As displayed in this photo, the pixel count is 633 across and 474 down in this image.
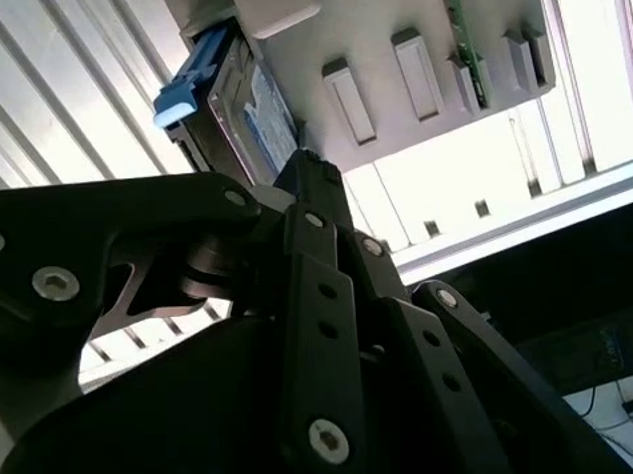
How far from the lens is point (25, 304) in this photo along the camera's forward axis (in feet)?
0.227

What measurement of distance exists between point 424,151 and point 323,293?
0.305 metres

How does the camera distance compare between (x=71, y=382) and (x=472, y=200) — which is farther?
(x=472, y=200)

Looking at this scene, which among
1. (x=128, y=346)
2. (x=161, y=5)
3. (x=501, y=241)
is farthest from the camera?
(x=128, y=346)

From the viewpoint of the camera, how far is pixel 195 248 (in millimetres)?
107

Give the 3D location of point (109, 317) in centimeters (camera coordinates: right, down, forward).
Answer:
(-4.2, 1.6, 10.4)

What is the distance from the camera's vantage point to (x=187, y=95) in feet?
0.621

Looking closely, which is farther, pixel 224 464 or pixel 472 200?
pixel 472 200

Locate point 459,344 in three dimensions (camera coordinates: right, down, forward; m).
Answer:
(0.029, 0.022, 0.110)

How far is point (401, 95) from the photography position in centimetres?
34.7

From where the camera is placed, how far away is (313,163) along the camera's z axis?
0.501 ft

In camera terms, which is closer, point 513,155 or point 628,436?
point 513,155

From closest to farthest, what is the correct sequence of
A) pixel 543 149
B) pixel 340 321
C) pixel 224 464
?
pixel 224 464, pixel 340 321, pixel 543 149

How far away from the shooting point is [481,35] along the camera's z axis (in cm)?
32.8

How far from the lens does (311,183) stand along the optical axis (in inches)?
5.61

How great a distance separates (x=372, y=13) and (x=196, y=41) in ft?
0.356

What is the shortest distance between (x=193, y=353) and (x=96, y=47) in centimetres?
31.4

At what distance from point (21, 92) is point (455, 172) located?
12.28 inches

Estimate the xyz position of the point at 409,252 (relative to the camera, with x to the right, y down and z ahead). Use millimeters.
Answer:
(74, 12, 431)

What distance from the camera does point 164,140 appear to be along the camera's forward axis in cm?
36.8

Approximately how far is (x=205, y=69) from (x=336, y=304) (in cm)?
15.9

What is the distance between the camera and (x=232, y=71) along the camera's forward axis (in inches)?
9.52

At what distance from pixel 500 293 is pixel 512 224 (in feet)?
3.098
